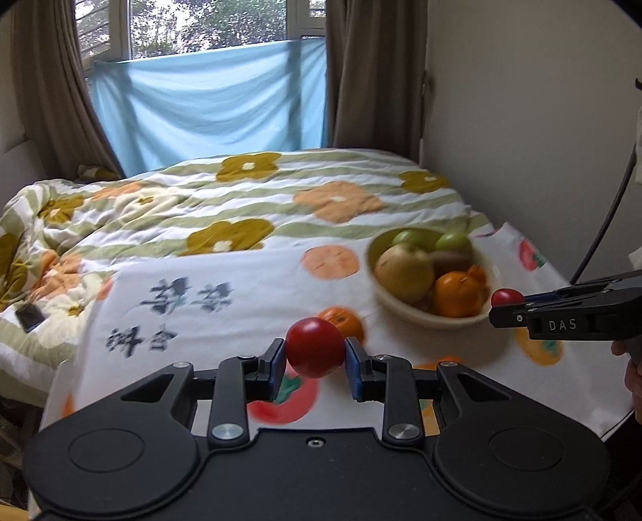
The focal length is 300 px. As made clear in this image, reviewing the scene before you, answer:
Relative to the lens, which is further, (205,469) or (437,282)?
(437,282)

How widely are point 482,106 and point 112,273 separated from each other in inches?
57.20

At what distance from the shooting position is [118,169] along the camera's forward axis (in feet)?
4.506

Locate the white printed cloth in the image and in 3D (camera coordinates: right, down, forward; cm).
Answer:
[248, 281], at (-9.3, 0.4, 40.6)

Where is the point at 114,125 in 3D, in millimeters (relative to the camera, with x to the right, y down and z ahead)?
(-1140, -861, 1238)

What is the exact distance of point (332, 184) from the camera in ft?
3.502

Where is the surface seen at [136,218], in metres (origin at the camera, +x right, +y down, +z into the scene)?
(-0.640, -0.213, 0.915)

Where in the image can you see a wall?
(521, 120)

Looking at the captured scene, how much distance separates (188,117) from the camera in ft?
4.432

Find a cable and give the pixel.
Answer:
[605, 224]

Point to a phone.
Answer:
[30, 317]

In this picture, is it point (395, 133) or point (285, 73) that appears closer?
point (285, 73)

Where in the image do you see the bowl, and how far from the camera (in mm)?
[405, 313], 329 mm

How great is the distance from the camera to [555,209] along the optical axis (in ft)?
2.397

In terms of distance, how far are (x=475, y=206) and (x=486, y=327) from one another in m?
1.014

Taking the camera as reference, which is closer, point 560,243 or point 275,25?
point 560,243

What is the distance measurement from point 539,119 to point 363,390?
108.9 cm

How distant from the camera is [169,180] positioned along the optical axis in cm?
111.7

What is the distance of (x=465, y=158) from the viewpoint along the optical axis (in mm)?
1144

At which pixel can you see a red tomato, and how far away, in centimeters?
(315, 348), 14.1 centimeters

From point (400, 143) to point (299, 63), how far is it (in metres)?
0.717

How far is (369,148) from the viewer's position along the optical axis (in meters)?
1.523

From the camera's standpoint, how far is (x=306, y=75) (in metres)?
1.353
